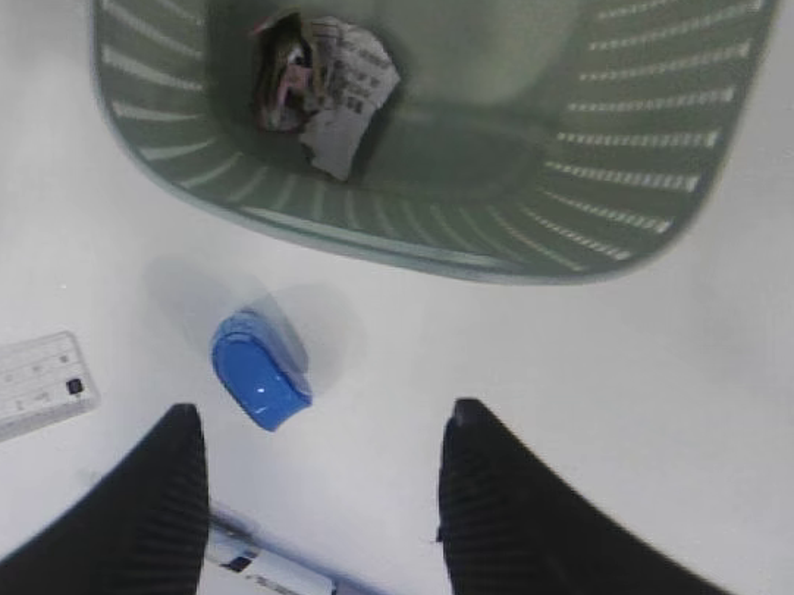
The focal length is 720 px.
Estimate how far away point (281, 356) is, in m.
0.264
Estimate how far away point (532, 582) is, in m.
0.077
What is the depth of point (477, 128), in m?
0.255
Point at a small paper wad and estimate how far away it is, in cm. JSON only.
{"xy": [361, 78], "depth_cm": 24.0}
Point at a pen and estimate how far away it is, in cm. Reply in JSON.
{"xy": [234, 551], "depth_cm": 26.3}
